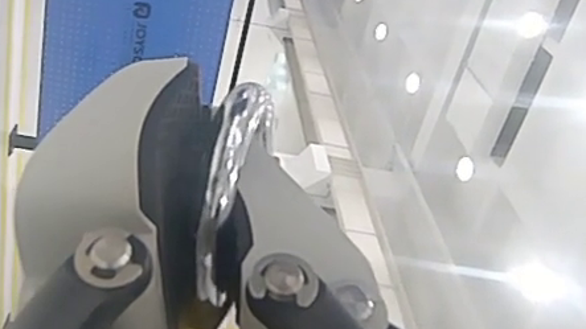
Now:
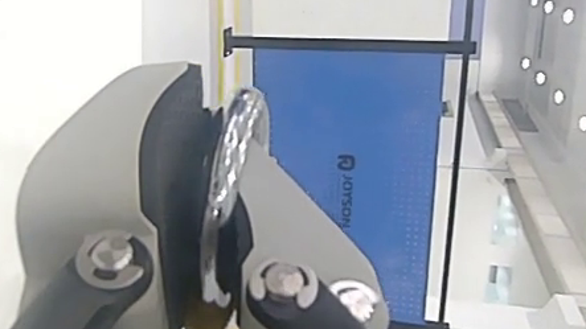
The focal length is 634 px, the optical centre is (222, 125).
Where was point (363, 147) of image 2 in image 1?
out of view
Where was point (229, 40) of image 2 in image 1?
out of view
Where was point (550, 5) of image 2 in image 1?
out of view
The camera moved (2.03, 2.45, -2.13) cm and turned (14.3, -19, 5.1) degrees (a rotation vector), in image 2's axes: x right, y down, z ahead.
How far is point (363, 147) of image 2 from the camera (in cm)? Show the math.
Match in image 1: out of view, so can't triangulate
Depth by eye ~ 308.3 cm
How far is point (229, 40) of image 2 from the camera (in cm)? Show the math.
Match in image 1: out of view, so can't triangulate
Depth by eye ~ 318.4 cm
